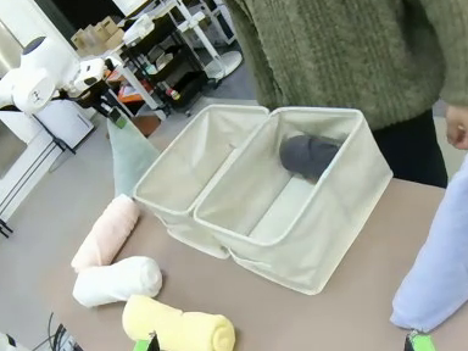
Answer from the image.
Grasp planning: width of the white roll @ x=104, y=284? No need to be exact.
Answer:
0.07 m
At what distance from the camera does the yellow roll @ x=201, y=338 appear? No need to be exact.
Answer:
0.67 m
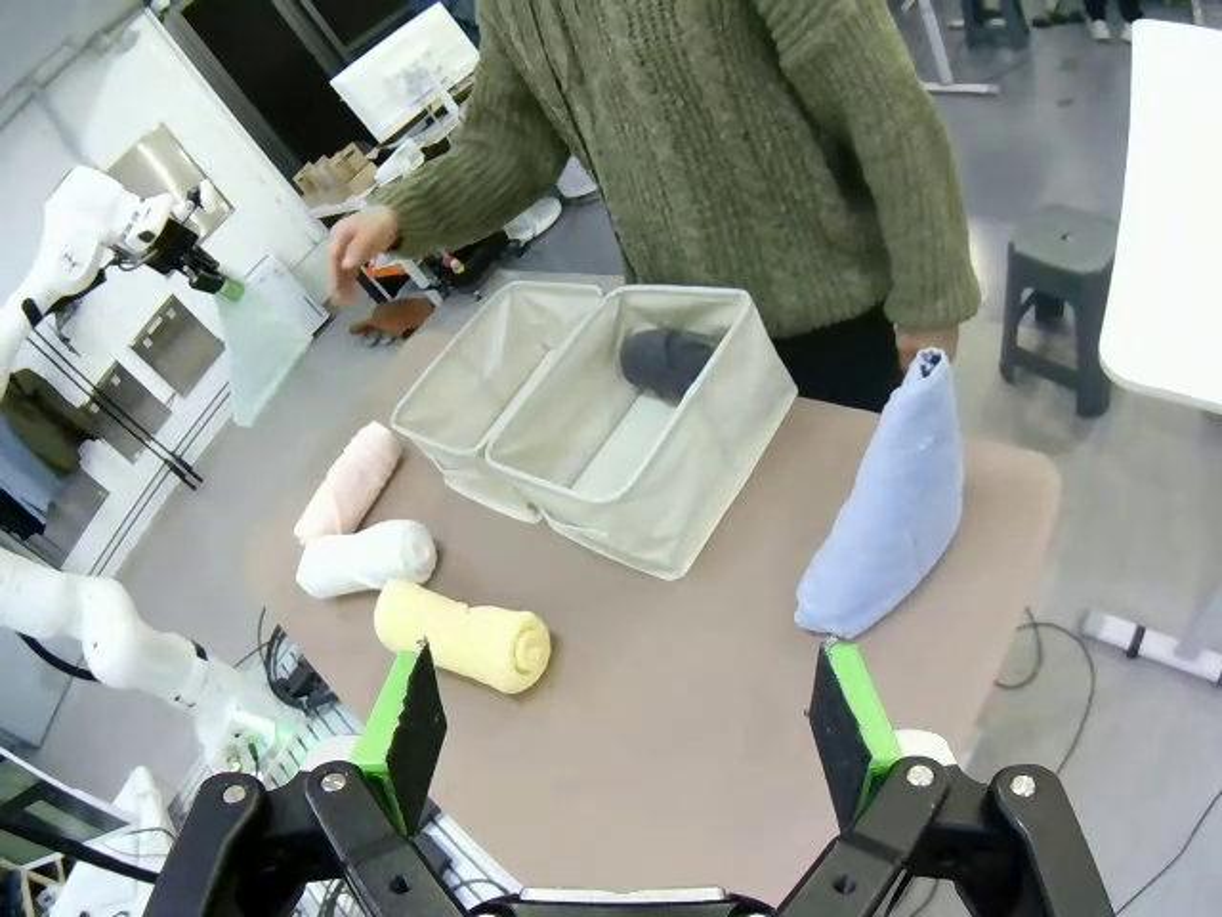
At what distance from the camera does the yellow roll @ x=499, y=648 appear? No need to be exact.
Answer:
0.67 m
